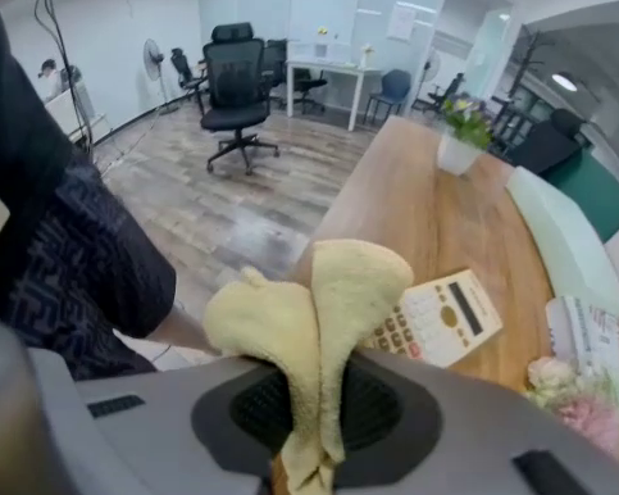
Operator: Is the point at <401, 109> out past 41 inches from the camera?
Robot: yes
Operator: Is the calculator at <444, 316> out past 3 inches from the camera?
Robot: yes
Operator: Is the point at <245, 187> out past 33 inches from the camera?
Robot: yes
Operator: Is the point at <251, 366> out past 6 inches from the camera?
Robot: no
Operator: Is the point at <469, 298> out past 4 inches from the camera?
Robot: yes
Operator: Is the point at <410, 322> out past 4 inches from the camera?
Robot: yes
Operator: Q: distance between the calculator at <444, 316> and the point at <469, 298>? Give it in inches.
Robot: 1.7 inches
